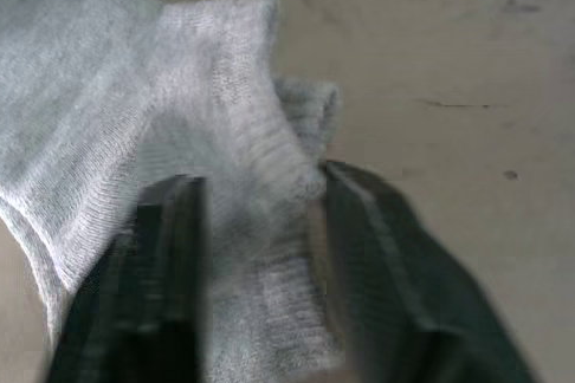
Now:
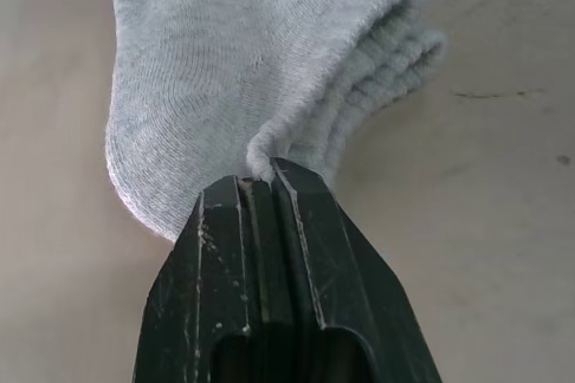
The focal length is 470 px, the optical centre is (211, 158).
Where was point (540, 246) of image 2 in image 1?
[468, 254]
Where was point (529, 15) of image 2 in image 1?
[512, 30]
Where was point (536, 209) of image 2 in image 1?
[473, 219]
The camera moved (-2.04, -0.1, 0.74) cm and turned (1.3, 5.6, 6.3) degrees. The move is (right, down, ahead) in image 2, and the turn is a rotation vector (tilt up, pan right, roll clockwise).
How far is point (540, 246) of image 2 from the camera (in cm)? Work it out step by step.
In image 1: (468, 254)
Lens distortion: too large to triangulate
Estimated depth ≈ 9.2 cm
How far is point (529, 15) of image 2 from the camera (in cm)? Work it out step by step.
In image 1: (512, 30)
Lens distortion: small
With the camera's turn undone = (512, 30) rotated by (-1.3, -5.6, -6.3) degrees = (435, 20)
Parallax in x = 435 − 529 = -94 px
Pixels from centre = 435 − 211 = 224 px
Depth = (focal length × move right − pixels from centre × move ahead) ÷ parallax = (470 × (-2.04) − 224 × 0.74) ÷ (-94) = (-958.8 − 165.76) ÷ (-94) = -1124.56 ÷ (-94) = 12.0 cm
